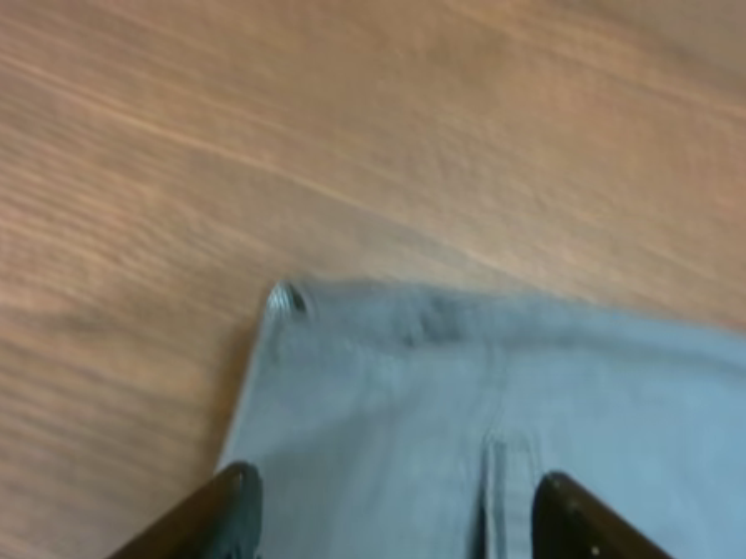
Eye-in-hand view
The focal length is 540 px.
To grasp the grey cloth located at (427, 393), the jaws have to slide right.
The gripper's remaining advance to be level with the grey cloth located at (427, 393) is 116 mm.
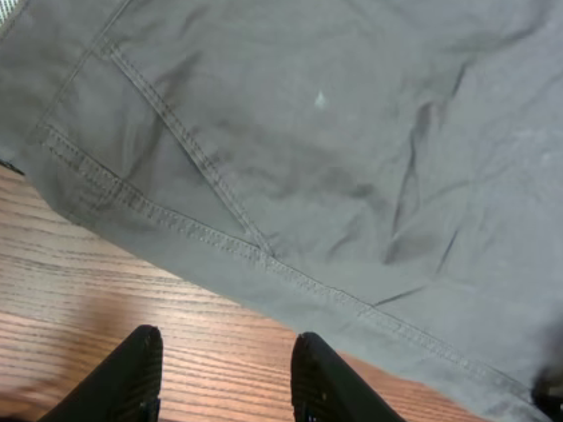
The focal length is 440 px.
To grasp the grey cloth located at (345, 127), the jaws have to slide right.
The gripper's remaining advance to be level with the grey cloth located at (345, 127) is 168 mm.
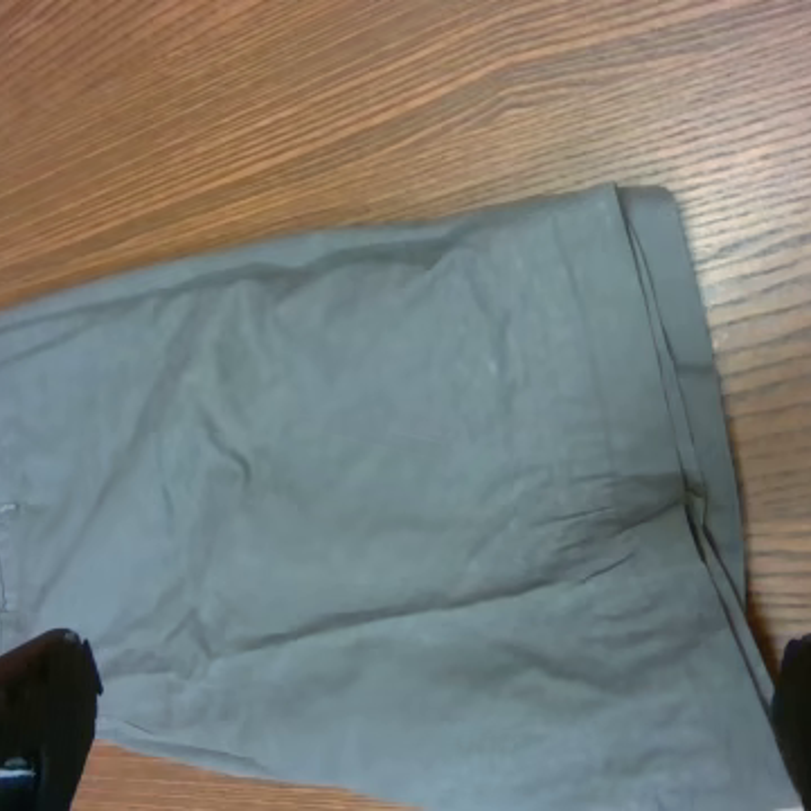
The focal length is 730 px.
To grasp the grey garment located at (323, 460), the jaws have to slide left.
The gripper's remaining advance to be level with the grey garment located at (323, 460) is 254 mm.
